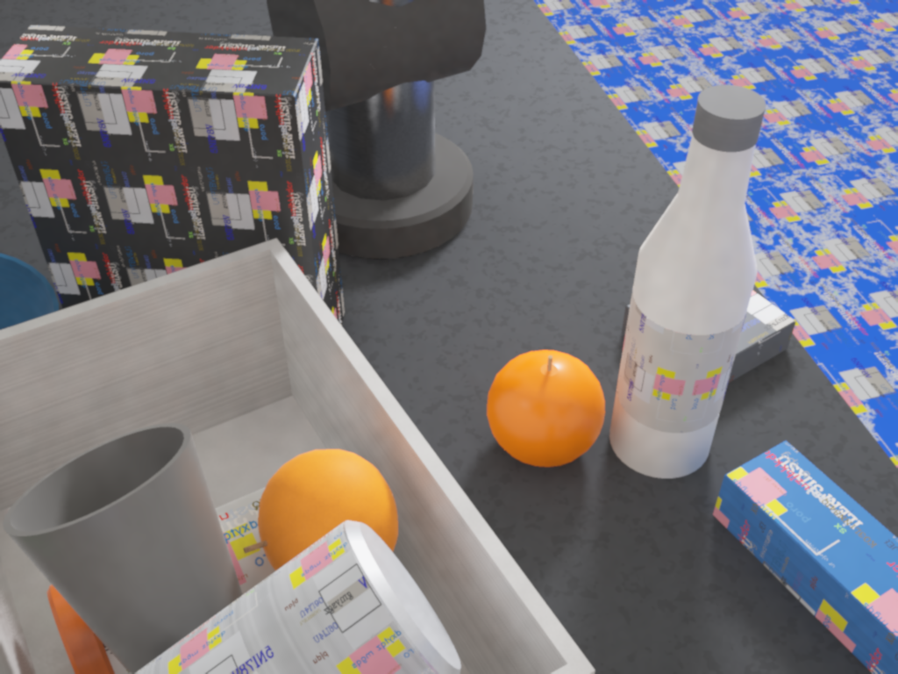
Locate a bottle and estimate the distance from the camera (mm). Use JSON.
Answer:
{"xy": [690, 297], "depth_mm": 500}

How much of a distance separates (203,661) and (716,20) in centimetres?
292.4

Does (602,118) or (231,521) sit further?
(602,118)

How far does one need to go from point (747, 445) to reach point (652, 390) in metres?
0.100

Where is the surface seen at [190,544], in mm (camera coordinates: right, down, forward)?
(-102, 82, 400)

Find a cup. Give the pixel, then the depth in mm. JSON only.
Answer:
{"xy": [131, 543], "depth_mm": 383}

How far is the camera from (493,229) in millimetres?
767

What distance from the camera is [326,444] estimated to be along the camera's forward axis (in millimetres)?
602

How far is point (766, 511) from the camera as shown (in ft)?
1.745

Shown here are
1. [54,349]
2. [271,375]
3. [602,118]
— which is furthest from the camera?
[602,118]

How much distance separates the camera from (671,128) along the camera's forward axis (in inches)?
99.65

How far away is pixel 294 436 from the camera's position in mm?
614

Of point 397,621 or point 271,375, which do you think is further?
point 271,375

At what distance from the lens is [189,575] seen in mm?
401

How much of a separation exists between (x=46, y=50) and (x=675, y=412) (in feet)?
1.289

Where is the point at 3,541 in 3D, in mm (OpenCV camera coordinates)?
(-245, 113, 558)

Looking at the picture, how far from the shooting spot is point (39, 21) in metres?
1.016

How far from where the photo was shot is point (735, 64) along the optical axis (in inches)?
108.92

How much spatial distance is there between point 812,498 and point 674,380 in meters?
0.096
